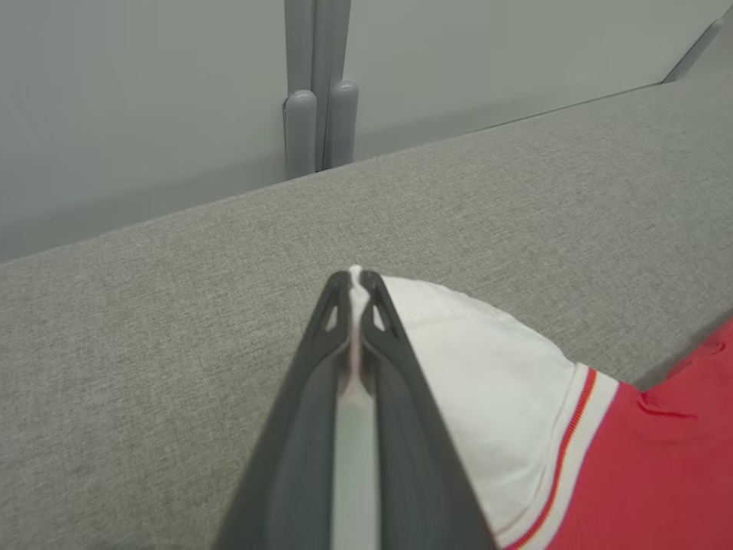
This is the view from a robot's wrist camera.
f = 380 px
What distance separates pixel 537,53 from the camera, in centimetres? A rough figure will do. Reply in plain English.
The camera is 60 cm from pixel 537,53.

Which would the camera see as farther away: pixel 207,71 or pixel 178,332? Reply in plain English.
That would be pixel 207,71.

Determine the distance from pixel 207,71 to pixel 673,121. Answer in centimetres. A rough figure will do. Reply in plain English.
Best guess: 43 cm.

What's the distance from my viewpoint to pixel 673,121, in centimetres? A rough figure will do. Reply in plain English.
30 cm, roughly.

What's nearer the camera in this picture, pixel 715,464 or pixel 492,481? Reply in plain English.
Pixel 492,481, by the look of it.

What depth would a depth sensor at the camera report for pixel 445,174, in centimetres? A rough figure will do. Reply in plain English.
Estimated at 24 cm.

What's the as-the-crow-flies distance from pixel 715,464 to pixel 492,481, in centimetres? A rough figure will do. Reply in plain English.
I get 10 cm.

